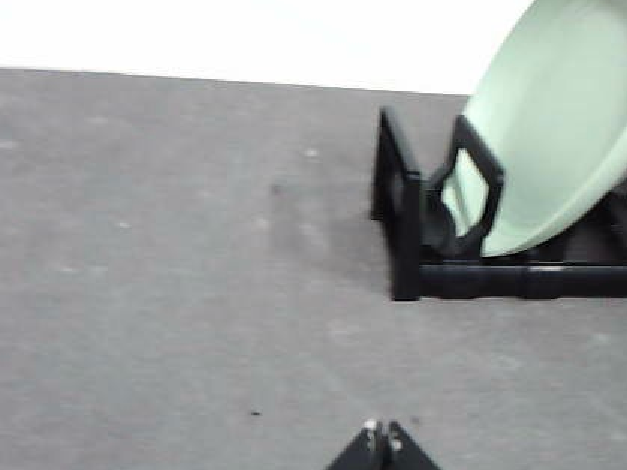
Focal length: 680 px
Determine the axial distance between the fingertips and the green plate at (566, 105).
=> 322 mm
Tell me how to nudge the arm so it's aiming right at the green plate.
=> 113 mm right and 42 mm up
